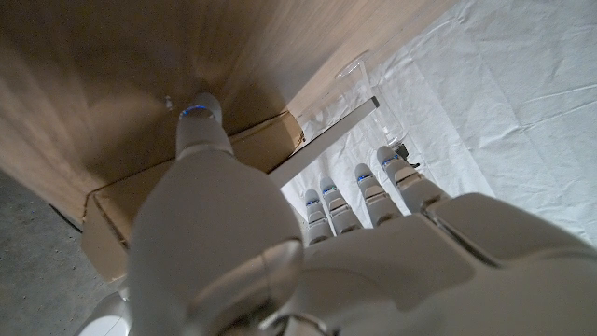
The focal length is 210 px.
What's the depth of the point at (126,223) in this frame?
Answer:
16.1 centimetres
Judging by depth only, is the point at (261,24) nearer to the viewer than the point at (416,49)? True or false?
Answer:
true
What distance separates the point at (521,149) from the camera?
Answer:
52.3 centimetres
Distance of the point at (126,223) relative to the point at (533,67)?
Answer:
75.5 centimetres
In this image, is the point at (533,67) over 90 centimetres away from the camera? True or false?
Answer:
false
